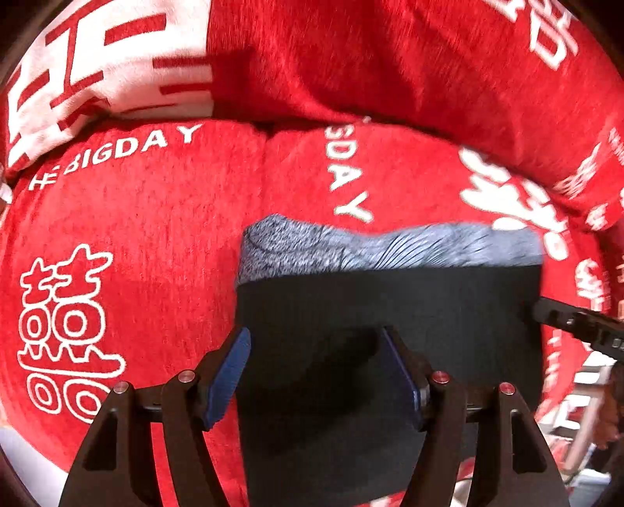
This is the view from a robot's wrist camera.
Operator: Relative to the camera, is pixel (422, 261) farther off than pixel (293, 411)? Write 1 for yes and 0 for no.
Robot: 1
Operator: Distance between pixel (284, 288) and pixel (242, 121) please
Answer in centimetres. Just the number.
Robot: 23.6
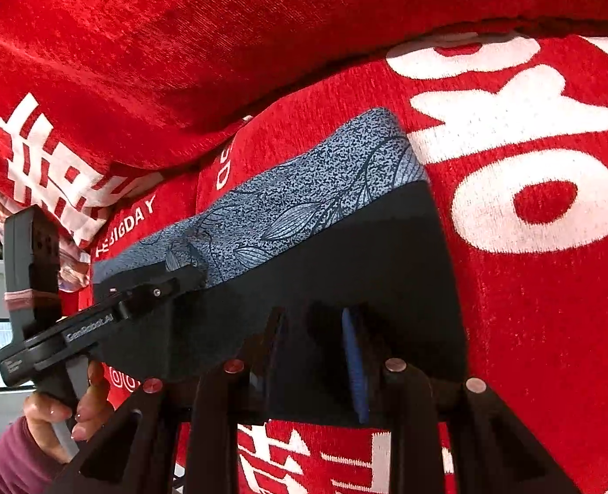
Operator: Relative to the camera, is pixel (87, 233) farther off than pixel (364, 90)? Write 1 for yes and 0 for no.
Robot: 1
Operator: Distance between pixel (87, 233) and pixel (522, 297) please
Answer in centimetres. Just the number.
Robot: 65.1
